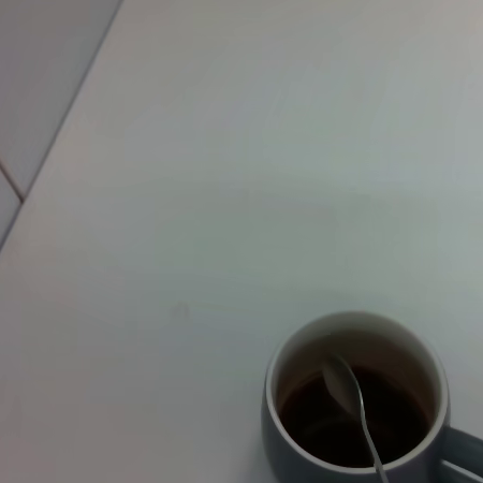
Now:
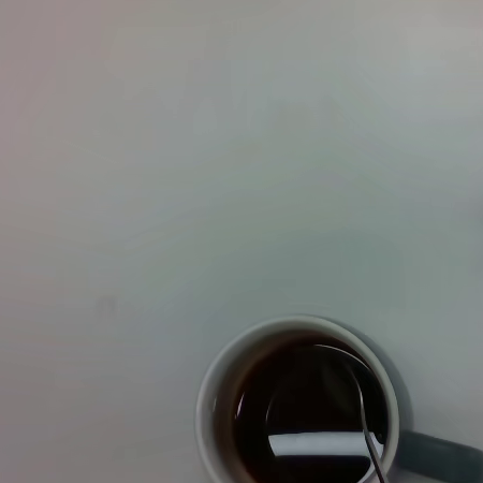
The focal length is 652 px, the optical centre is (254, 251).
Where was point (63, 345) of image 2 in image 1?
[135, 338]
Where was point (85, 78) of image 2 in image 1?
[207, 144]
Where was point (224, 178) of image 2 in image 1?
[306, 237]
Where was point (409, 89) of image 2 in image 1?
[474, 203]
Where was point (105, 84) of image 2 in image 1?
[222, 150]
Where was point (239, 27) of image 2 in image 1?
[341, 133]
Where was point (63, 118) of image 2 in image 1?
[181, 168]
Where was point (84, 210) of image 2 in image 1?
[180, 237]
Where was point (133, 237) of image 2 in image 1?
[217, 266]
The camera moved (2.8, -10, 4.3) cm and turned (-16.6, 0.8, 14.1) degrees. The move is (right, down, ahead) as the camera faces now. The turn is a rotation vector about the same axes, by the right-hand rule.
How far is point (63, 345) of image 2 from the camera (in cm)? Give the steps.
In image 1: (135, 338)
Lens distortion: small
Without the rotation = (135, 338) rotated by (16.6, -0.8, -14.1) degrees = (127, 177)
Shift in y = 177 - 345 = -168 px
Pixels from centre = 177 - 251 = -74 px
Depth = (focal length * move down - pixels from centre * move ahead) / shift = (652 * (-10) - (-74) * 4.3) / (-168) = (-6520 - (-318.2)) / (-168) = -6201.8 / (-168) = 36.9 cm
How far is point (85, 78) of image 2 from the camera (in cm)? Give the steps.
In image 1: (207, 144)
Lens distortion: small
Without the rotation = (207, 144) rotated by (16.6, -0.8, -14.1) degrees = (141, -46)
Shift in y = -46 - 78 = -124 px
Pixels from centre = -46 - 251 = -297 px
Depth = (focal length * move down - pixels from centre * move ahead) / shift = (652 * (-10) - (-297) * 4.3) / (-124) = (-6520 - (-1277.1)) / (-124) = -5242.9 / (-124) = 42.3 cm
